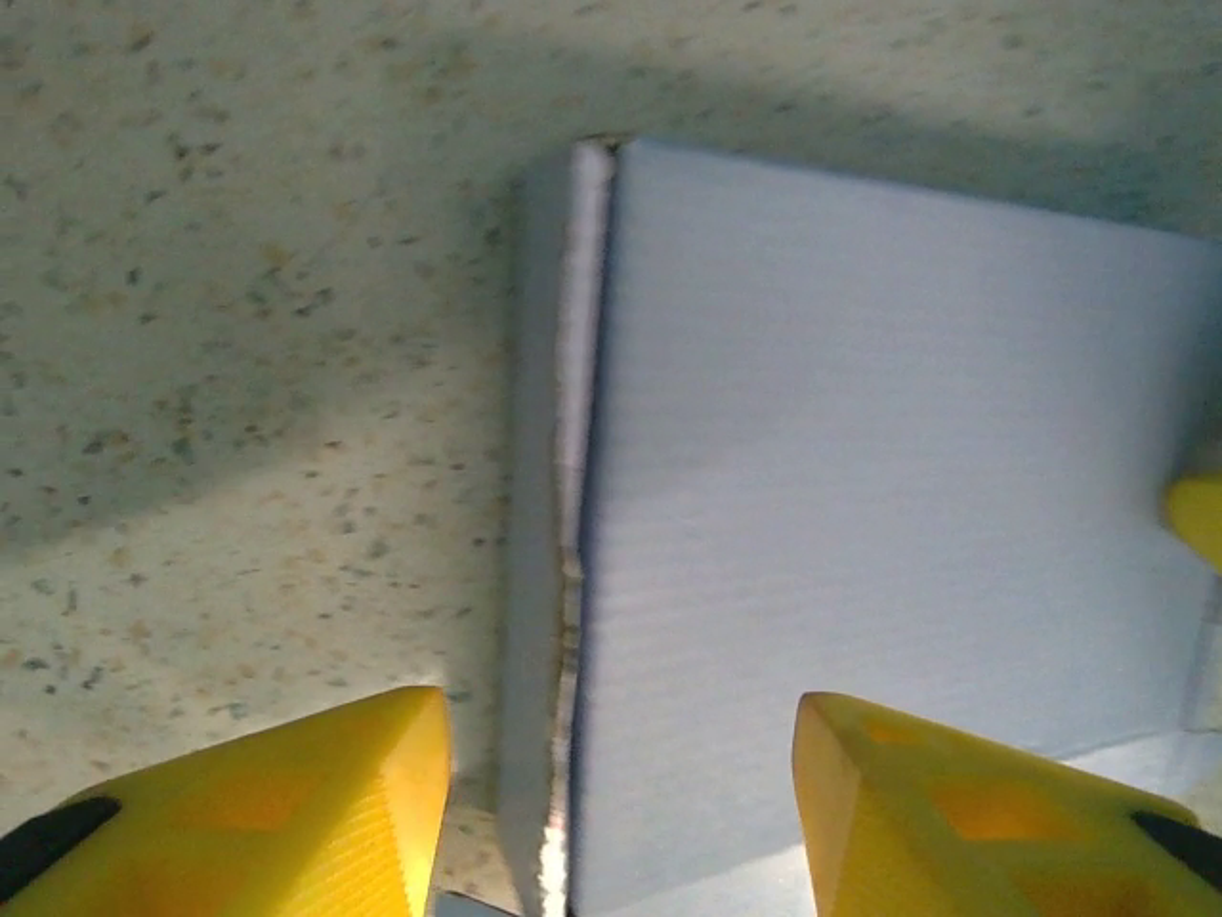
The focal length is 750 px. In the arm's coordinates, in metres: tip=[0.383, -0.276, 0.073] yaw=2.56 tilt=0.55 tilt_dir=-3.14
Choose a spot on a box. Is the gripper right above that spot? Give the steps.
Box: at (854, 434)
Where the gripper would land: (484, 585)
Offset right in the picture ≈ 0.064 m
Offset up in the picture ≈ 0.030 m
Picture right, in the arm's axes = (cos(yaw), sin(yaw)) = (cos(2.56), sin(2.56)) = (-0.836, 0.549)
Picture up, in the arm's axes = (-sin(yaw), cos(yaw)) = (-0.549, -0.836)
Move = offset right · picture right + offset up · picture up = 0.064 · (-0.836, 0.549) + 0.030 · (-0.549, -0.836) = (-0.070, 0.010) m
Goal = tip + move = (0.383, -0.276) + (-0.070, 0.010) = (0.313, -0.266) m
Distance to move = √((-0.070)² + 0.010²) = 0.071 m
Lined up (within 0.02 m)? 0.071 ≥ 0.02, so no
